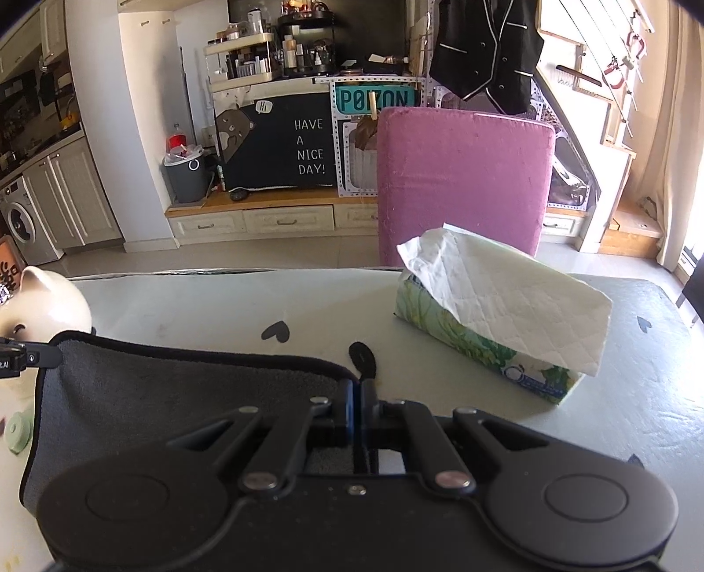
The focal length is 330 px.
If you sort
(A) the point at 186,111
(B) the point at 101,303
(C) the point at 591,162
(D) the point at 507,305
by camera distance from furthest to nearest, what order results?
(A) the point at 186,111 > (C) the point at 591,162 > (B) the point at 101,303 > (D) the point at 507,305

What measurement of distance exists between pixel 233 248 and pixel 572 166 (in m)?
1.858

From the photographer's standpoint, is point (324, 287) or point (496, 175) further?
point (496, 175)

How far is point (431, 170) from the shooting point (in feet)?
3.804

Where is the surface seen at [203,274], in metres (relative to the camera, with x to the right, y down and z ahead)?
(-0.189, -0.037, 0.368)

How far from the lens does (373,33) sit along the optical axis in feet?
4.106

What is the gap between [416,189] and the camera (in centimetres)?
120.5

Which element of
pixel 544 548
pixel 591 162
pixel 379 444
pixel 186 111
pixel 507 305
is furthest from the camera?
pixel 186 111

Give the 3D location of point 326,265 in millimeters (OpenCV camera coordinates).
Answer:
(-152, -186, 1538)

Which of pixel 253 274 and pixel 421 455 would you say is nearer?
pixel 421 455

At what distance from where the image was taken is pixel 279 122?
133.2cm

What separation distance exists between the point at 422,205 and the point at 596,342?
1148mm

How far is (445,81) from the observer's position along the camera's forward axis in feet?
3.516

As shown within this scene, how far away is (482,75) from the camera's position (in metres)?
1.004

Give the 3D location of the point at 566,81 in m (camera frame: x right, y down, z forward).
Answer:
(0.925, -0.996, 0.981)

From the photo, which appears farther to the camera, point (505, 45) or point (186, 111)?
point (186, 111)

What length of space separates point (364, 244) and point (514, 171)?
2.667 ft

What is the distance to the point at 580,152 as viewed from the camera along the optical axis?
4.018 feet

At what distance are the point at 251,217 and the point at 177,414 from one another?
1.603 metres

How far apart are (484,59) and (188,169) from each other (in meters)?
1.527

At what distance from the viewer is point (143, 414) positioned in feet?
0.548

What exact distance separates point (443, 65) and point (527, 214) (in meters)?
0.730

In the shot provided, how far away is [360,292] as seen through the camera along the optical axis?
33.4 centimetres
